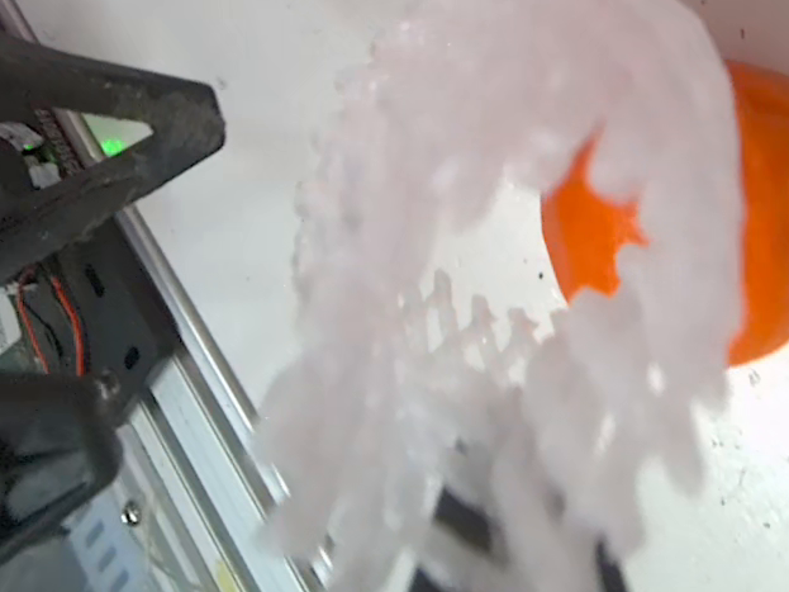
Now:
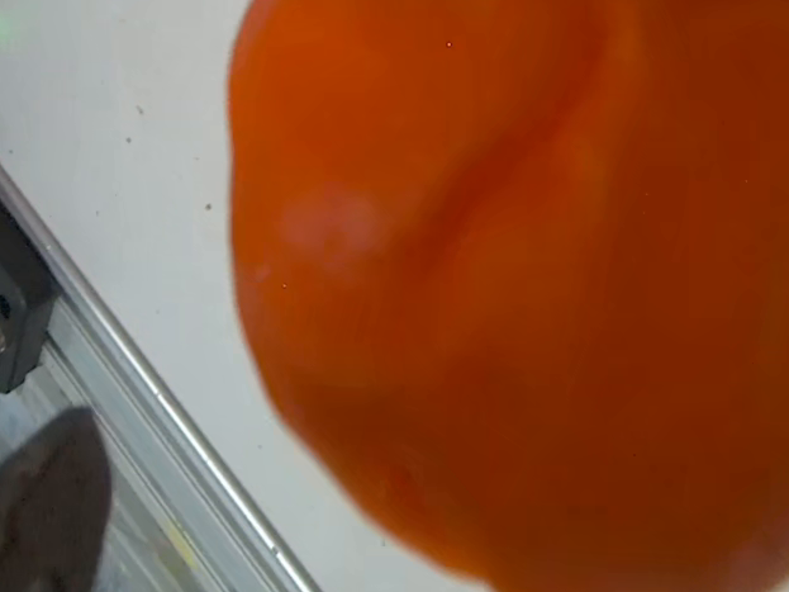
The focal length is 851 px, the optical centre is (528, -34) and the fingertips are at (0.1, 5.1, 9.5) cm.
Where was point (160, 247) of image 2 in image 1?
[281, 301]
